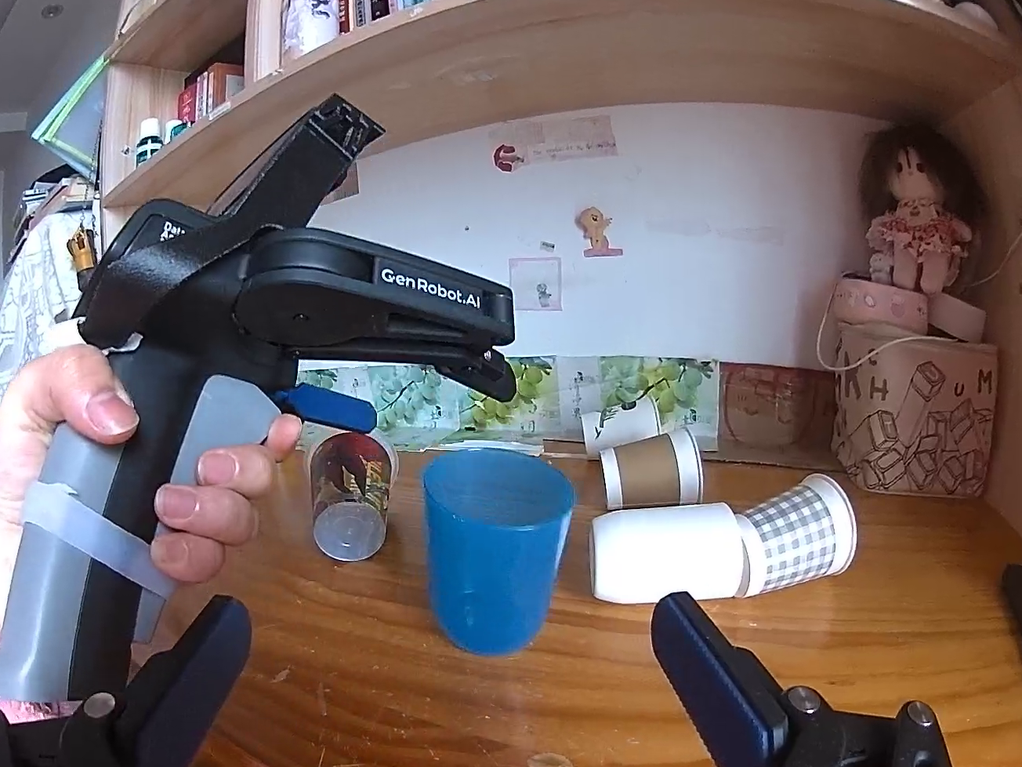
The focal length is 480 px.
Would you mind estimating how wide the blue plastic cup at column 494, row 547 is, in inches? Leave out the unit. 2.6
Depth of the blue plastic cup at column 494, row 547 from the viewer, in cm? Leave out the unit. 20.7
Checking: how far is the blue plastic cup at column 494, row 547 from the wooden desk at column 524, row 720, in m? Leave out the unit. 0.087
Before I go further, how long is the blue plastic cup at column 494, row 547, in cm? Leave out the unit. 11.2
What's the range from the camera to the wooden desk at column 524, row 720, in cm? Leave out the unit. 20.4
